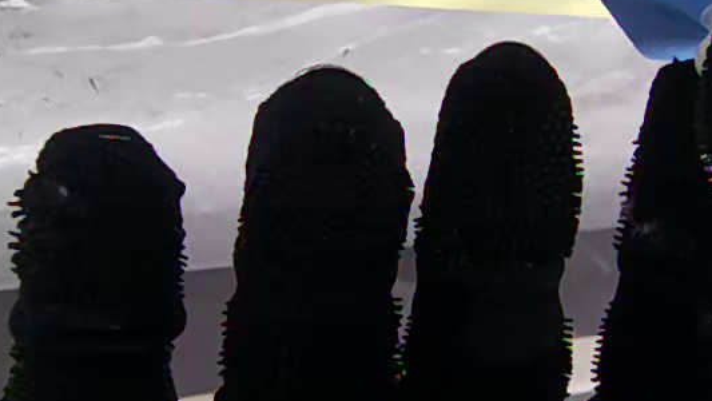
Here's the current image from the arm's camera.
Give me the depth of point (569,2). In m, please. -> 0.124m.
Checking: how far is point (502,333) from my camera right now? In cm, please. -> 9.3cm.
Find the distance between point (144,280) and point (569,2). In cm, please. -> 8.3cm.
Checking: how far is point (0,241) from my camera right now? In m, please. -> 0.261m.
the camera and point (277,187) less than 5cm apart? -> No.
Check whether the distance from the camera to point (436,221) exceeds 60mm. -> Yes.
